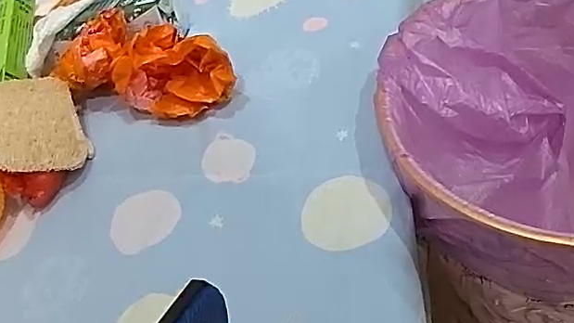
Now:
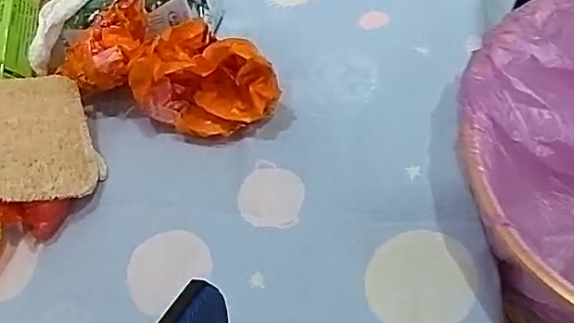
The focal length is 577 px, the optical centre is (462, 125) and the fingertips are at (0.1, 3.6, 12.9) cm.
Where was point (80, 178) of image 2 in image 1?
[72, 154]
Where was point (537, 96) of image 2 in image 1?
[441, 68]
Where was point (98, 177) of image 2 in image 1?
[87, 155]
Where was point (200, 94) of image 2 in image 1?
[170, 83]
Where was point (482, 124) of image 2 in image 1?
[392, 88]
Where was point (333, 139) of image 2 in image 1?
[280, 115]
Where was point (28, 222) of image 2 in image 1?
[27, 193]
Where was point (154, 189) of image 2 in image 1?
[133, 162]
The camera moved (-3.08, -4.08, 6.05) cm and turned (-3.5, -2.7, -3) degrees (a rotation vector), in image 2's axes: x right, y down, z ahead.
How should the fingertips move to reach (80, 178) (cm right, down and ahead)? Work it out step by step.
Same point in image 1: (72, 154)
Lens distortion: too large to triangulate
Estimated depth ≈ 25.8 cm
Right of the camera ≈ -20.5 cm
Down from the camera ≈ 2.8 cm
From the fingertips = (right, down, depth) - fingertips = (-20.5, 2.8, 25.8) - (0.1, 3.6, 12.9) = (-20.6, -0.8, 12.9) cm
Between the fingers? no
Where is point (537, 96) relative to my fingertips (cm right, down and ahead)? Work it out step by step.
Same point in image 1: (441, 68)
Lens distortion: small
With the camera's turn undone = (441, 68) rotated by (3.5, 2.7, 3) degrees = (472, 32)
Parallax in x = 472 - 537 = -65 px
Pixels from centre = 472 - 462 = 10 px
Depth = (focal length · move right - pixels from centre · move ahead) / parallax = (577 · (-3.08) - 10 · 6.05) / (-65) = (-1777.16 - 60.5) / (-65) = -1837.66 / (-65) = 28.3 cm
Right of the camera = (x - centre x) · depth / focal length = (537 - 462) · 28.3 / 577 = 3.7 cm
Down from the camera = (y - centre y) · depth / focal length = (96 - 125) · 28.3 / 577 = -1.4 cm
From the fingertips = (right, down, depth) - fingertips = (3.7, -1.4, 28.3) - (0.1, 3.6, 12.9) = (3.6, -5.0, 15.4) cm
Between the fingers? no
